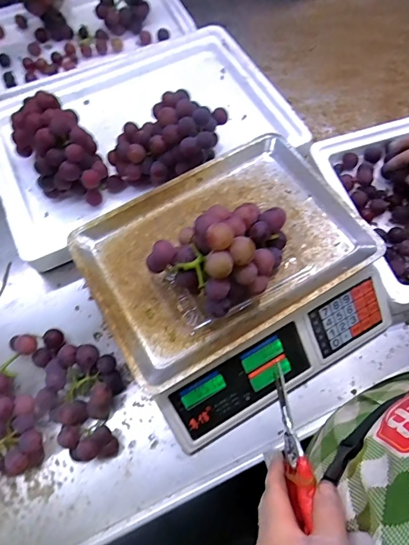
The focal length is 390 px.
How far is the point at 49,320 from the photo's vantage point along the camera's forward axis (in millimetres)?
578

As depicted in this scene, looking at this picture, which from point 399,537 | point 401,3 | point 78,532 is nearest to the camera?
point 399,537

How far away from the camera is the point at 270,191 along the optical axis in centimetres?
52.9

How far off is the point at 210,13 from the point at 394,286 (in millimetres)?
693

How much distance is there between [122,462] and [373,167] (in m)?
0.567

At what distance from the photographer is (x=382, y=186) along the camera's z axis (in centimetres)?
60.4

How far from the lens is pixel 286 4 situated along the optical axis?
757 mm

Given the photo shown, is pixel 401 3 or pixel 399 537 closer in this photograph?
pixel 399 537

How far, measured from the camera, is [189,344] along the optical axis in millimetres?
451

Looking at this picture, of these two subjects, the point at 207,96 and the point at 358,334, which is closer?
the point at 358,334

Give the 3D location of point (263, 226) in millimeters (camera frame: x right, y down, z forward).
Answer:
(65, -51, 432)

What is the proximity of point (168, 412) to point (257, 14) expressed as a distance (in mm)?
758

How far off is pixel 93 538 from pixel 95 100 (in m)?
0.687

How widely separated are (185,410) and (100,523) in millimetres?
167

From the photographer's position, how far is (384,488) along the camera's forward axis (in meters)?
0.276

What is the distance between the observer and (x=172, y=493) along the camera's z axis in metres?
0.473

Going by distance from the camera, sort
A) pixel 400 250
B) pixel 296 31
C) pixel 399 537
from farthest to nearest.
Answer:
1. pixel 296 31
2. pixel 400 250
3. pixel 399 537

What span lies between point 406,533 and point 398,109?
25.96 inches

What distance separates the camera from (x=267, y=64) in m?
0.769

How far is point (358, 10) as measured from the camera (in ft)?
2.448

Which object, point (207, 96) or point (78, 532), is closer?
point (78, 532)

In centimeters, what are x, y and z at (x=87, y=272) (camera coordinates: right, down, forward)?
(-14.6, 0.0, 48.4)

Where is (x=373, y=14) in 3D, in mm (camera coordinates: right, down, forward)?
(322, -492, 740)
